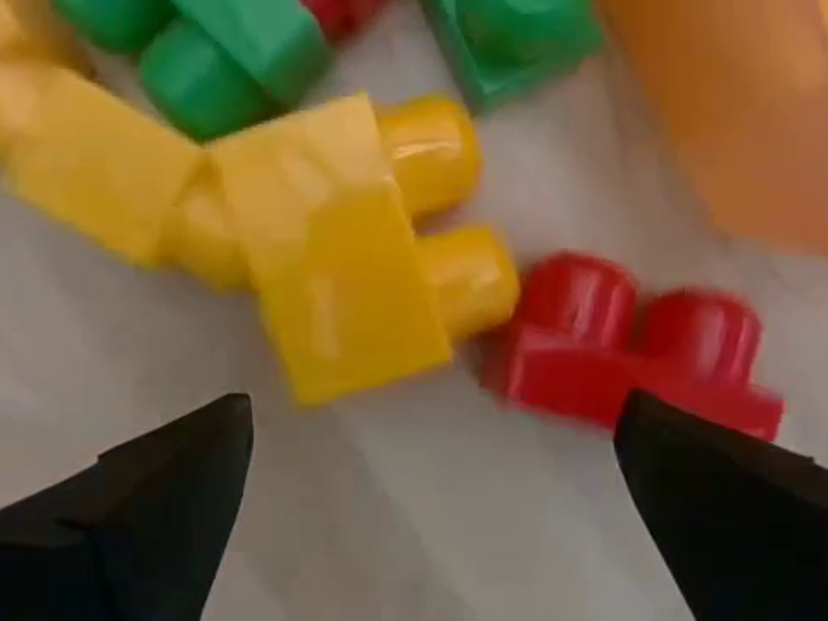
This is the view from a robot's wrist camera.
Q1. If the red block at (x=632, y=352) and the yellow block at (x=330, y=259) traded places, would the red block at (x=632, y=352) end up to the right or left of the yellow block at (x=330, y=259)?
1: right
2: left
A1. 2: left

Q2. Of the gripper's right or left sides in the wrist camera view, which one lacks the red block at (x=632, y=352)?
1: right
2: left
A2. 2: left

